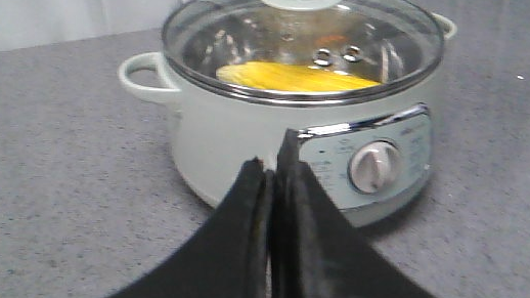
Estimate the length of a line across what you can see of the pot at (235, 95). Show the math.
Physical span ≈ 24.9 cm
Edge pixels: (131, 57), (437, 113)
Apparent span = √((437 - 131)² + (113 - 57)²) = 311 px
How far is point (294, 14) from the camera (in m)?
0.393
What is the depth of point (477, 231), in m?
0.407
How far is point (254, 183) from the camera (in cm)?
11.0
